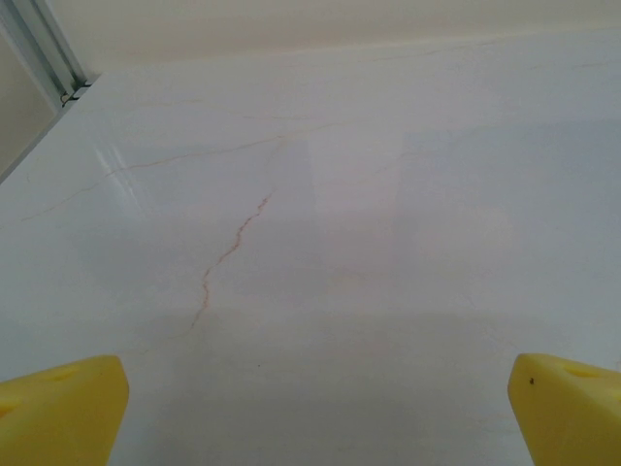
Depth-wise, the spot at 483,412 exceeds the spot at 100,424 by 0.062 meters.
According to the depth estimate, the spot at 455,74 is 0.331 meters from the camera.
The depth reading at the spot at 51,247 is 0.231 meters.
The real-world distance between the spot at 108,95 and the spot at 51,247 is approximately 0.201 meters.
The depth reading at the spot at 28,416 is 0.065 meters.
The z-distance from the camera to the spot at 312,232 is 0.219 meters.
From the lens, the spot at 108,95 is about 0.369 meters away.
